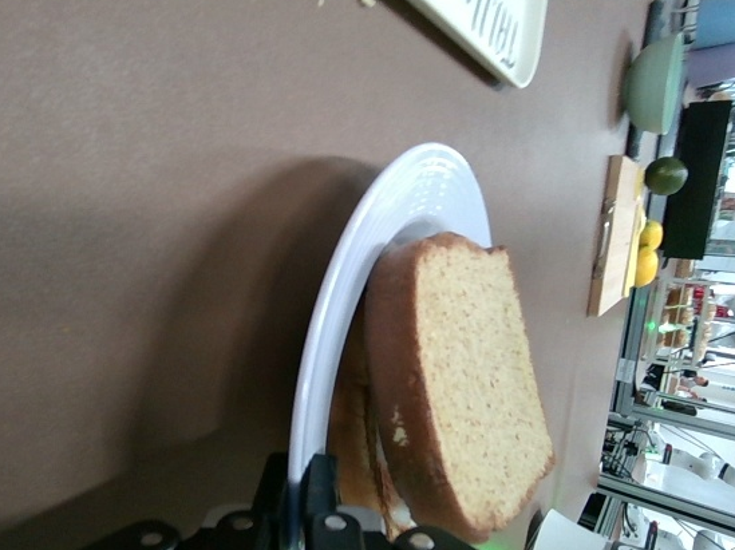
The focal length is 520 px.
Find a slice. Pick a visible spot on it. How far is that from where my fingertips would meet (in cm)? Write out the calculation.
Where the fingertips would meet: pixel (300, 503), depth ≈ 16.4 cm
Slice: pixel (461, 422), depth ≈ 16.8 cm
Forward = object depth - fingertip depth = 16.8 - 16.4 = 0.4 cm
Right of the fingertips ≈ 5.2 cm
Down from the fingertips ≈ -2.5 cm
Distance = √(forward² + right² + down²) = √(0.4² + 5.2² + (-2.5)²) = 5.8 cm
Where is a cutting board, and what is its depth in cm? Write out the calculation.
Position in the image: (613, 275)
Edges: (608, 309), (630, 160)
Span in the image = √((630 - 608)² + (309 - 160)²) = 151 px
True span ≈ 23.6 cm
Distance from the camera = focal length · true span / span in the image = 520 · 23.6 / 151 = 81.3 cm
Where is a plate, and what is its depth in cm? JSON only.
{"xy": [426, 194], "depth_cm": 19.1}
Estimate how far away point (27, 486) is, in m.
0.130
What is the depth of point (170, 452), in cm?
16.7
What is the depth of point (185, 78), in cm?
15.0
